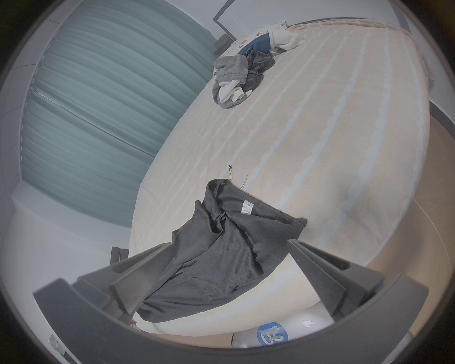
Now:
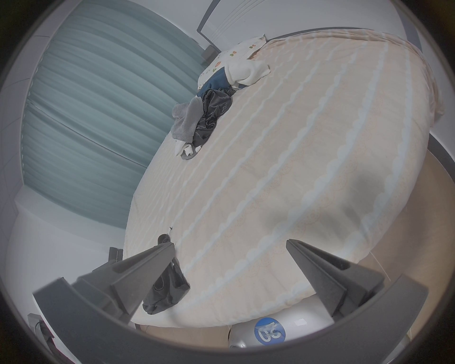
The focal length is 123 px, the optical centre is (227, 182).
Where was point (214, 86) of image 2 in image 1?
[256, 47]
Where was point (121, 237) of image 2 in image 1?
[124, 235]
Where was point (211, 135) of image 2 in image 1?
[262, 82]
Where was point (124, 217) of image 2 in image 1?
[128, 214]
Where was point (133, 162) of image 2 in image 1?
[140, 151]
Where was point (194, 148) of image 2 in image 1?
[245, 92]
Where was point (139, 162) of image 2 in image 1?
[147, 151]
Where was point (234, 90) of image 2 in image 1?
[272, 54]
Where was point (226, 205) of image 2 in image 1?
[323, 105]
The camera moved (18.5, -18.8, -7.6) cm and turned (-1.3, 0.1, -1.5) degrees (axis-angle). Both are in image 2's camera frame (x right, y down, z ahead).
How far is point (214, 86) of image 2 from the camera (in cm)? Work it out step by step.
Match in image 1: (256, 47)
Lens distortion: too large to triangulate
Depth ≈ 40.5 cm
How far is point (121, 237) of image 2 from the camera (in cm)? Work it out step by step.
Match in image 1: (124, 235)
Lens distortion: too large to triangulate
Depth ≈ 186.8 cm
